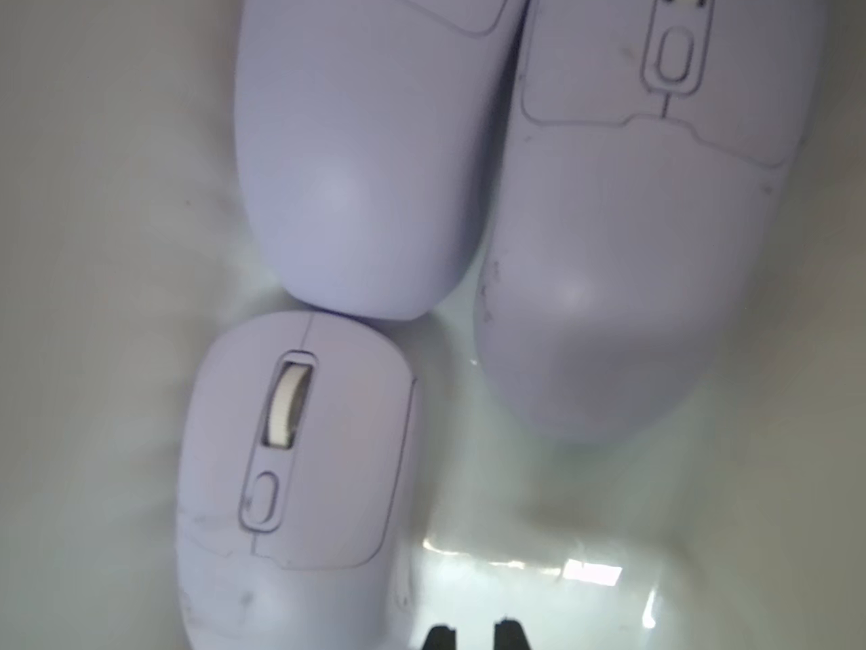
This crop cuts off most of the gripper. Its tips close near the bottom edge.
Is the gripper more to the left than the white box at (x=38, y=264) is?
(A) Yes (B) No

B

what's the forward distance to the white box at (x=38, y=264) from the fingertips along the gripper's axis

0.7 inches

